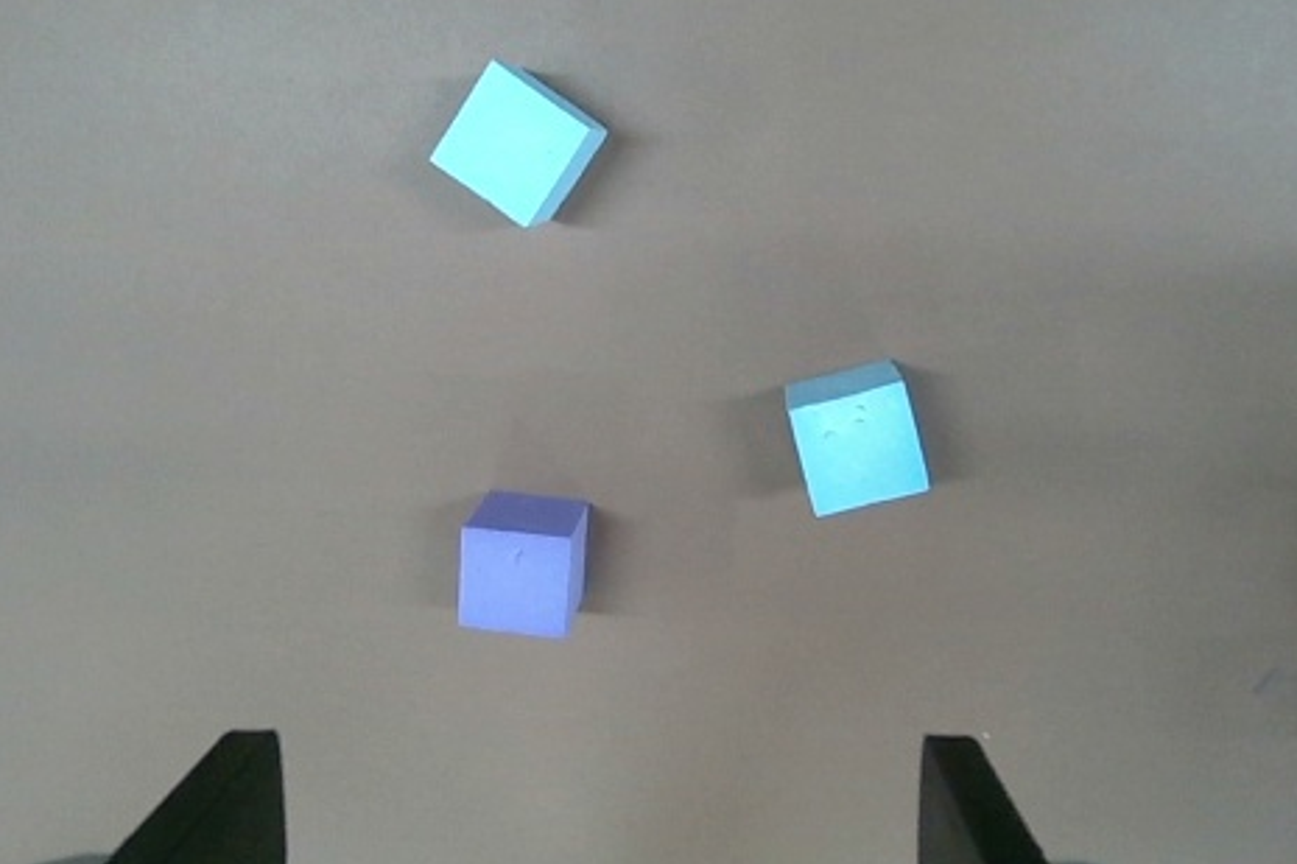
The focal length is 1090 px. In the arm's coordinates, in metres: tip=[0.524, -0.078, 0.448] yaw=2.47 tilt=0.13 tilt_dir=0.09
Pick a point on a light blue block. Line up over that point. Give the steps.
Light blue block: pixel (521, 146)
Spot straight below the gripper: (729, 353)
Error right in the image ≈ -0.098 m
Error up in the image ≈ 0.114 m
Image right, in the arm's axes = (cos(yaw), sin(yaw)) = (cos(2.47), sin(2.47)) = (-0.783, 0.622)
Image up, in the arm's axes = (-sin(yaw), cos(yaw)) = (-0.622, -0.783)
Move = error right × image right + error up × image up = -0.098 × (-0.783, 0.622) + 0.114 × (-0.622, -0.783) = (0.006, -0.150) m
New position = tip + move = (0.524, -0.078) + (0.006, -0.150) = (0.530, -0.228) m
Distance to move = √(0.006² + (-0.150)²) = 0.150 m
Lined up already (within 0.02 m)? 0.150 ≥ 0.02, so no
